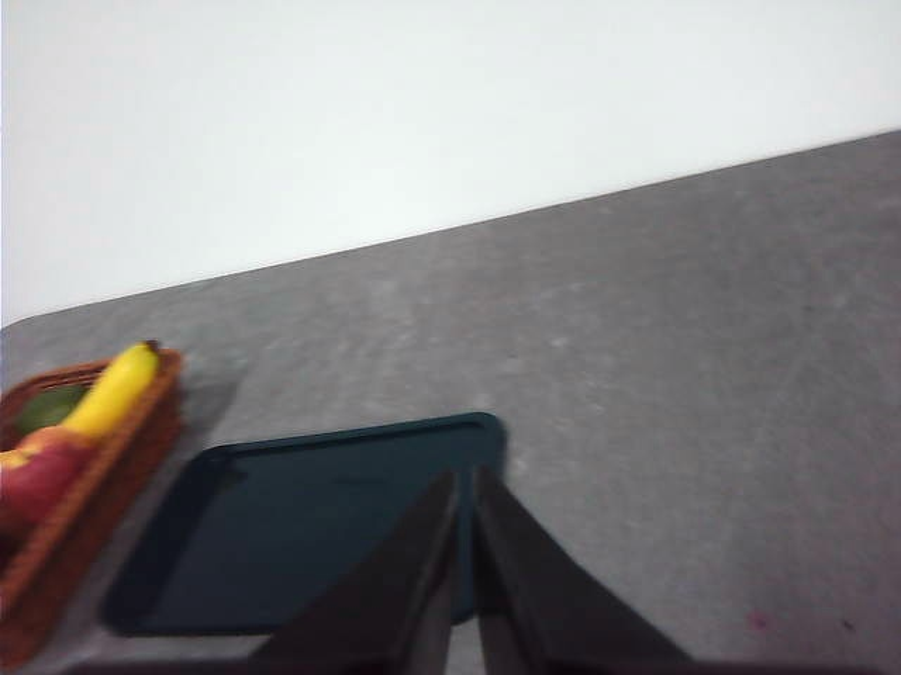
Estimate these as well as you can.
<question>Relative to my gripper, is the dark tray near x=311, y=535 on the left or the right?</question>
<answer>left</answer>
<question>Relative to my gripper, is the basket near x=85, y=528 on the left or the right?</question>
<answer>left</answer>
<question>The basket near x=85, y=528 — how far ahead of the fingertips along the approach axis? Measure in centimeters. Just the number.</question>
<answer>26.5</answer>
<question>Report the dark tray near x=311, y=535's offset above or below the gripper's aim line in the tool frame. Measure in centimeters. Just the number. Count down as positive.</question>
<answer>20.3</answer>
